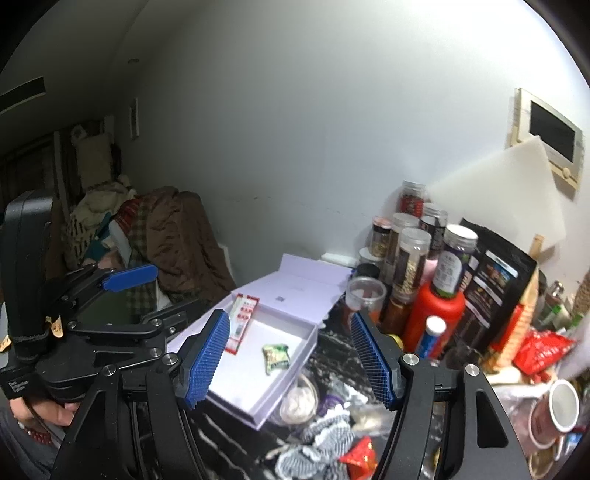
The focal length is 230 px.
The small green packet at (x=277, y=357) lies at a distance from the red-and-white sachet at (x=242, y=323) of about 4.3 inches.
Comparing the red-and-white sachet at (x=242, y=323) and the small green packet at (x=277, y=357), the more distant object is the red-and-white sachet.
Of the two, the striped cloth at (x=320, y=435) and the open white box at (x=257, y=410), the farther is the open white box.
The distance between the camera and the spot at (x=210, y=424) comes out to 10.9 inches.
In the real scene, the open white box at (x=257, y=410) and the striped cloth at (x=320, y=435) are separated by 3.9 inches, point to point.
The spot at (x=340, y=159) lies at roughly 22.8 inches from the camera.
